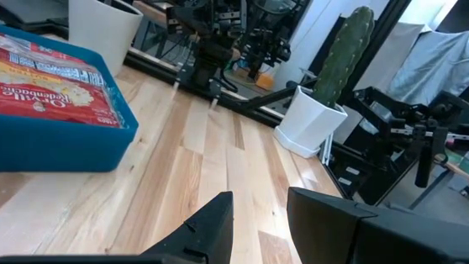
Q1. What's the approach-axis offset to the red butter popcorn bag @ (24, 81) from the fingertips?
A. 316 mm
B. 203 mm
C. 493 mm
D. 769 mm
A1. B

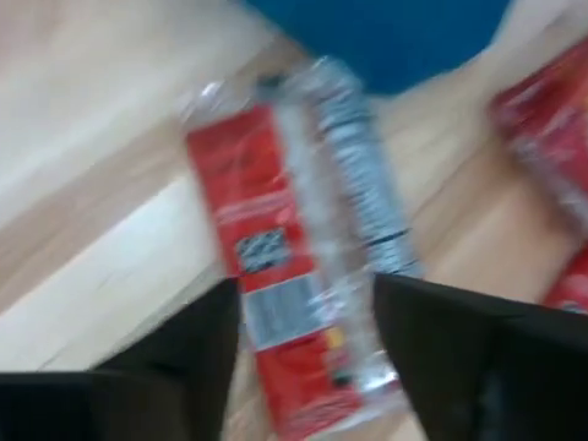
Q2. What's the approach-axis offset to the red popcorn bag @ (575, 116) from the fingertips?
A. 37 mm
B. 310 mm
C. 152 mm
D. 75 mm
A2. C

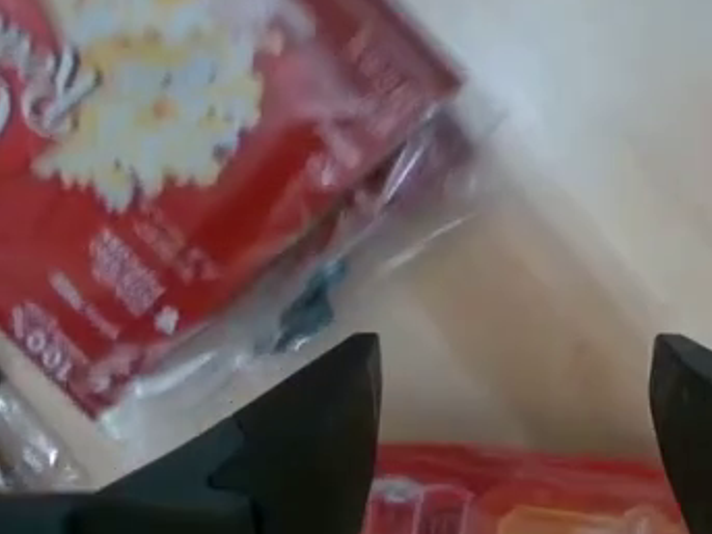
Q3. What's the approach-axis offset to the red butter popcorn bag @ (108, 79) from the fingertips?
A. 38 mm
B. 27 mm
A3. A

